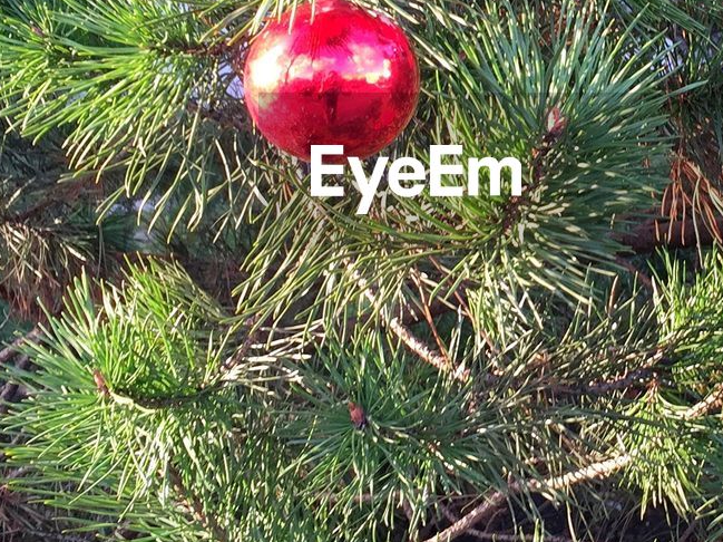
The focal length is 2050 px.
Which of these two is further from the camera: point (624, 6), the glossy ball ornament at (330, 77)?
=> point (624, 6)
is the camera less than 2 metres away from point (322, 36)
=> Yes.
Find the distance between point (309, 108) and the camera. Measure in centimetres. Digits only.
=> 79.4
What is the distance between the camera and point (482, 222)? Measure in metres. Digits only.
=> 0.885
